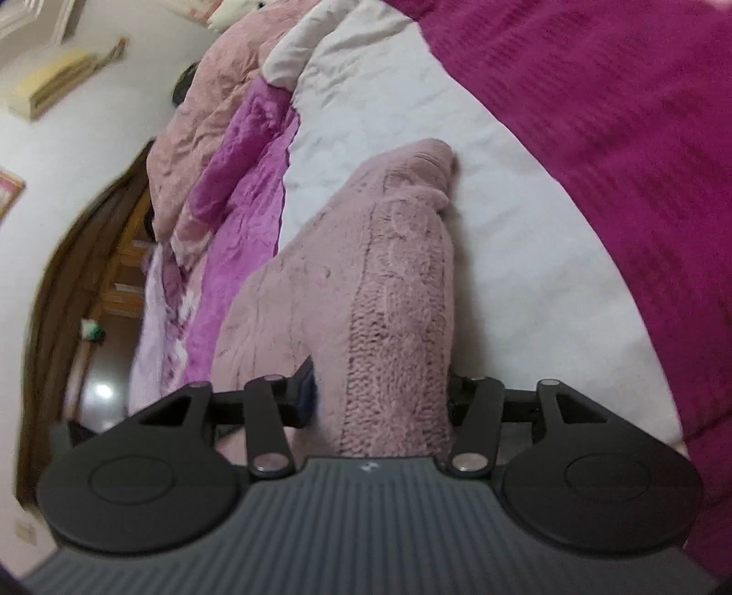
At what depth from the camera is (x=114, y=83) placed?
1.73 metres

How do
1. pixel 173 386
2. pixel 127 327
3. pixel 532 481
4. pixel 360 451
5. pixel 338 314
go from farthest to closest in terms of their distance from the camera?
pixel 127 327, pixel 173 386, pixel 338 314, pixel 360 451, pixel 532 481

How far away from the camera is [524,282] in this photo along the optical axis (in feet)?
0.45

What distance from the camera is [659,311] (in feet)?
0.28

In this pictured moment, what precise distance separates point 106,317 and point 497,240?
1515 millimetres

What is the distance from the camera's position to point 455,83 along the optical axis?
9.44 inches

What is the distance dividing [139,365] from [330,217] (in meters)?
0.87

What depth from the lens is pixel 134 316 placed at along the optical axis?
1.17 metres

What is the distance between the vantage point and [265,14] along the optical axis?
0.84 m

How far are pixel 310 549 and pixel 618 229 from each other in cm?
14.2

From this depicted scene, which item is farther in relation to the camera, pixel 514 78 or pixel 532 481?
pixel 514 78

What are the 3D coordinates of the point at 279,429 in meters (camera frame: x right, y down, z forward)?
(-0.020, 0.032, 0.068)

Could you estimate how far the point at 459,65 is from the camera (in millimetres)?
243

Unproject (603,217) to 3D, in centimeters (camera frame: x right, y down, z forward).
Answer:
(9.7, -2.8, 11.7)

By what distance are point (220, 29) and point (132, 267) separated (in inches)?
71.27

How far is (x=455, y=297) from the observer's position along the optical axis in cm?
16.4

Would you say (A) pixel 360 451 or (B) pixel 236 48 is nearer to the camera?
(A) pixel 360 451

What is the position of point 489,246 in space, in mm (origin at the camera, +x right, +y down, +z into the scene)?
(58, -18, 161)

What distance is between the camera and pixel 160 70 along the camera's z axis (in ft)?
6.64

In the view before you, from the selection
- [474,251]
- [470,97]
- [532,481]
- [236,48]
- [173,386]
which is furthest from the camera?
[236,48]

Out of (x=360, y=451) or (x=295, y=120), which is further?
(x=295, y=120)

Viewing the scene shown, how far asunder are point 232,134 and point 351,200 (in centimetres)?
73.2

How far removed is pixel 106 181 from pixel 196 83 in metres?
1.06
